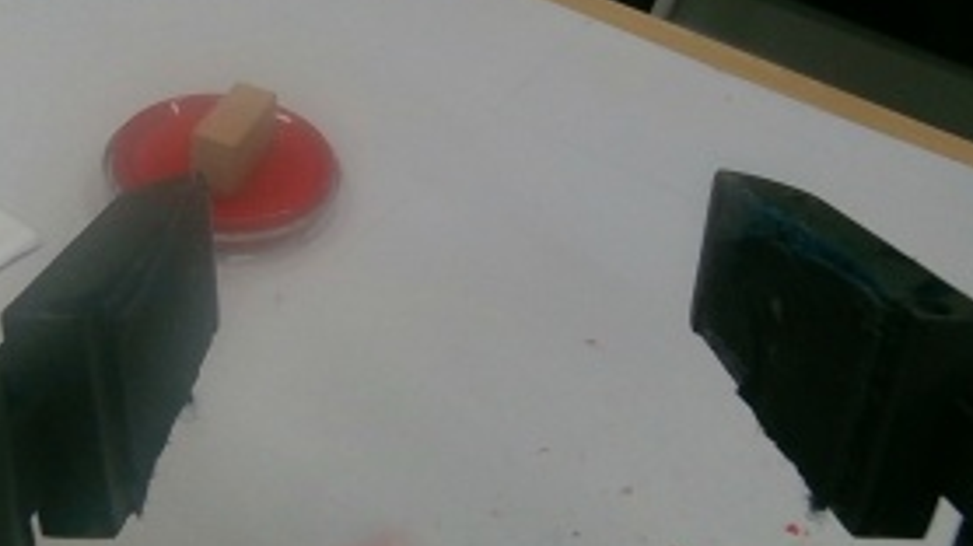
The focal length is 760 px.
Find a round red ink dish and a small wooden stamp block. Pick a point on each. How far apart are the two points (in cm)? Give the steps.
Round red ink dish: pixel (295, 173), depth ~ 26.5 cm
Small wooden stamp block: pixel (232, 134), depth ~ 23.7 cm
Difference in the image plane ~ 1.9 cm
Depth difference = 26.5 - 23.7 = 2.8 cm
Total distance = sqrt(difference in the image plane**2 + depth difference**2) = sqrt(1.9**2 + 2.8**2) = 3.4 cm
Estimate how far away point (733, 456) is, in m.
0.224
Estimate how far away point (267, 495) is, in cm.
18.6
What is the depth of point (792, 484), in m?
0.220
